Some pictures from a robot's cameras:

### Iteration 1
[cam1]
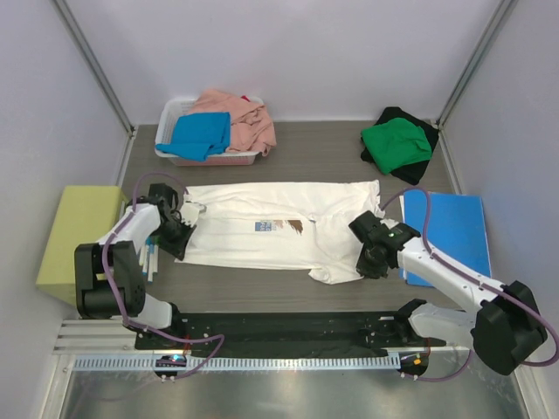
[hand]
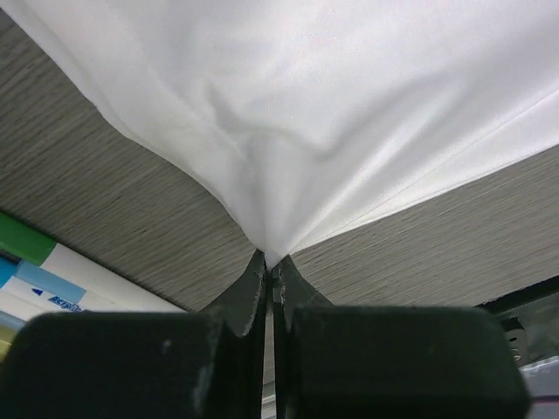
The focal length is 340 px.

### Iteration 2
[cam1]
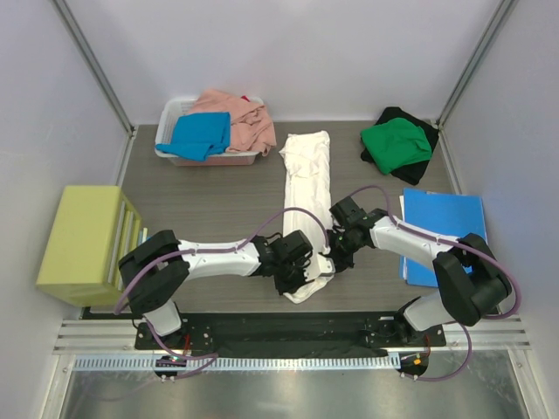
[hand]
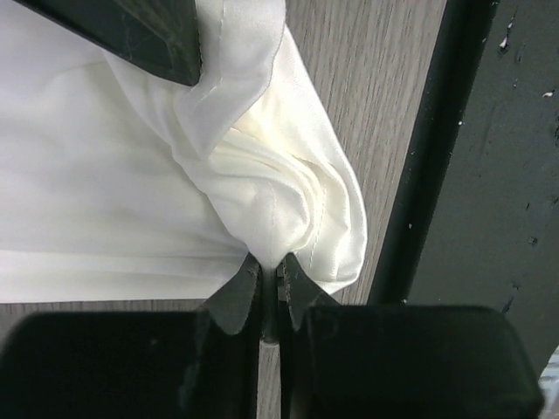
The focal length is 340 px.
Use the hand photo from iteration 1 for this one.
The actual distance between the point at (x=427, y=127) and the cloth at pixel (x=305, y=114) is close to 2 inches.
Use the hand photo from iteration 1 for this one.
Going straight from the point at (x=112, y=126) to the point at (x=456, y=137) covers 5 inches.
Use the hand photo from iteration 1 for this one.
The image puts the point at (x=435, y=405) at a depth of 1 inch.
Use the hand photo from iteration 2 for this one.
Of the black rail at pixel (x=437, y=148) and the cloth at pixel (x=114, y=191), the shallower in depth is the cloth.
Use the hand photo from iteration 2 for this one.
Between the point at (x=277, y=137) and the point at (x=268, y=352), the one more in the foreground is the point at (x=277, y=137).
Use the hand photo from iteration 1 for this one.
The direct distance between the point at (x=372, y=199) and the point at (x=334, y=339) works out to 5 inches.
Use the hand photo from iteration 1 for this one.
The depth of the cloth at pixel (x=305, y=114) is 5 inches.
